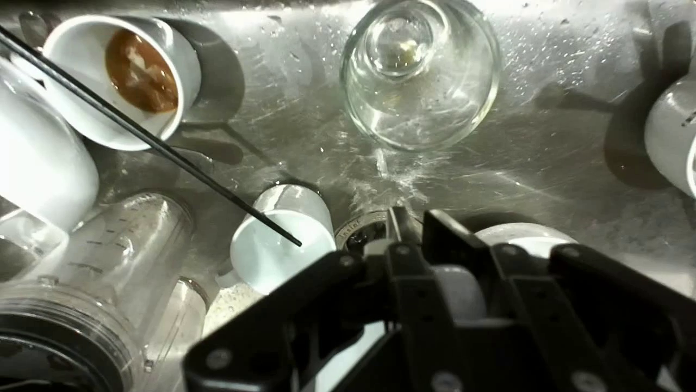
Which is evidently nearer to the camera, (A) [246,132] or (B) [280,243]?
(B) [280,243]

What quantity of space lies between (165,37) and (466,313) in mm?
271

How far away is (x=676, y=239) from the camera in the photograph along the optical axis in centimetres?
40.5

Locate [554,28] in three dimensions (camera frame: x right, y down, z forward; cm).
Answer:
(16.0, -13.3, 31.5)

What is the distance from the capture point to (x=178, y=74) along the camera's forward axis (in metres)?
0.261

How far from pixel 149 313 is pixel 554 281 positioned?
25.0cm

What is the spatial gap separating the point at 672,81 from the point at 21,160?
47.9 centimetres

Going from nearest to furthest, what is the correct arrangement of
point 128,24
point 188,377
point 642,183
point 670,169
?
point 188,377 < point 128,24 < point 670,169 < point 642,183

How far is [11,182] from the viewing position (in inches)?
9.04

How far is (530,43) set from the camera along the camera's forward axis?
1.050ft

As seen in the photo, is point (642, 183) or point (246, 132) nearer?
point (246, 132)

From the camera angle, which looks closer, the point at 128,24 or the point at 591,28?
the point at 128,24

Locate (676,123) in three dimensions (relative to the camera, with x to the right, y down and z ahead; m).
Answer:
(0.240, -0.054, 0.294)

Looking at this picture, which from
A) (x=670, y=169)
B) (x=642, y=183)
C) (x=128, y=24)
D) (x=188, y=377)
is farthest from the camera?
(x=642, y=183)

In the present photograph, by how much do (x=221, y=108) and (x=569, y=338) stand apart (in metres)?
0.323

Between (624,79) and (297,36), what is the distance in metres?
0.274

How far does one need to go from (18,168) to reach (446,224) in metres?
0.244

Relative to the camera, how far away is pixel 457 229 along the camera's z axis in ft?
0.483

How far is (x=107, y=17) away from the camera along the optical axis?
0.249 metres

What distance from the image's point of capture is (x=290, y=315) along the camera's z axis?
0.317 feet

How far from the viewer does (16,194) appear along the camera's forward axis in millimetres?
233

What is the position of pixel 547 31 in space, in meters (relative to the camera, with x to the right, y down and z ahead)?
(0.156, -0.131, 0.316)

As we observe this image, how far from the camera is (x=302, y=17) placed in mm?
310
